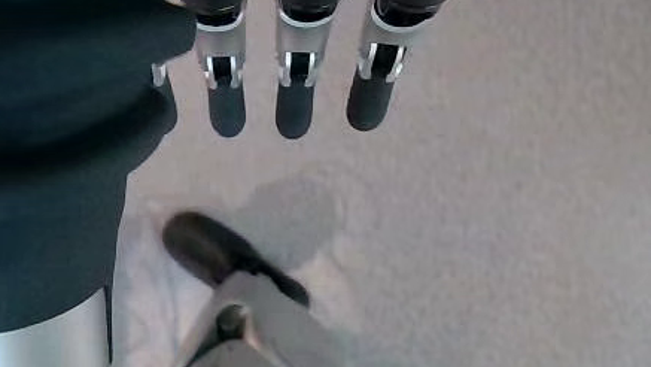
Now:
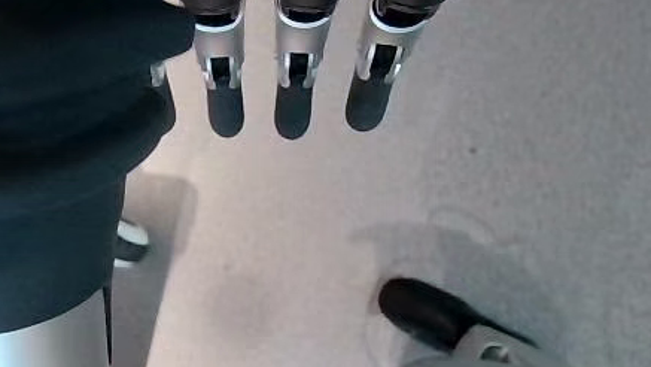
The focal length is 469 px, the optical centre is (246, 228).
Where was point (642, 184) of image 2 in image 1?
[432, 155]
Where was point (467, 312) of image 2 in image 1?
[247, 254]
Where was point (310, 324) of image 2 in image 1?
hidden
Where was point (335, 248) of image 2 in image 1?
hidden
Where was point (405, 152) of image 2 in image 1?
hidden
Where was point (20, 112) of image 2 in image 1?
on the gripper
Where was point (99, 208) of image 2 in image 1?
on the gripper
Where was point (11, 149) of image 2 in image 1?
on the gripper
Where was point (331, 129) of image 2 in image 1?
hidden
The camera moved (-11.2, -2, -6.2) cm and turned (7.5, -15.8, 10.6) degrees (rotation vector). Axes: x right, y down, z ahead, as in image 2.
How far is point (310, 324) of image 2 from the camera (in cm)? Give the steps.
In image 1: hidden, so can't triangulate
Depth by eye ≈ 68.3 cm
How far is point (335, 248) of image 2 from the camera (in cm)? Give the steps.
In image 1: hidden, so can't triangulate
Depth by eye ≈ 68.4 cm
